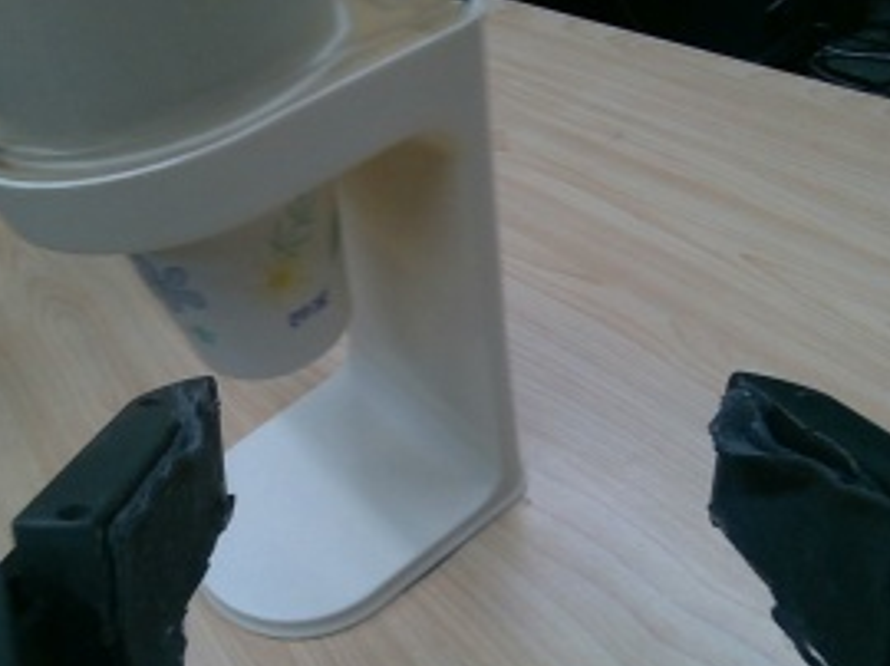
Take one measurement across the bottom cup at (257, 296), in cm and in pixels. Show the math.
Physical size: about 4.8 cm
Edges: (180, 325), (341, 267)
Apparent size = sqrt((341 - 180)^2 + (325 - 267)^2) = 171 px
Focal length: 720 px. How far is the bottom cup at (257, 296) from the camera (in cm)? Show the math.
Depth = focal length * physical size / apparent size = 720 * 4.8 / 171 = 20.2 cm
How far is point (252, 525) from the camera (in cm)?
28.7
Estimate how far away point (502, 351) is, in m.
0.235
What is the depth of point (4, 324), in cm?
43.0
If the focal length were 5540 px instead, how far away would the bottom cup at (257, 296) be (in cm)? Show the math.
Depth = focal length * physical size / apparent size = 5540 * 4.8 / 171 = 155.5 cm
